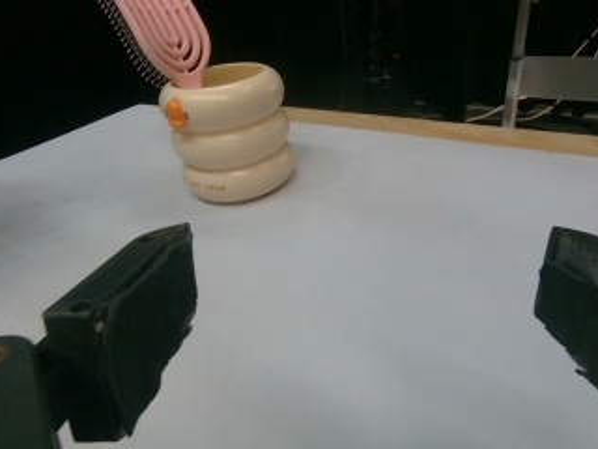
[request] Say someone nudges the pink plastic hairbrush straight toward the middle of the picture. Would it slide right or left?
[reply] Right.
[request] On a centred gripper, which side is a bumper pad against the pink plastic hairbrush least needed, left or right?
[reply] Right.
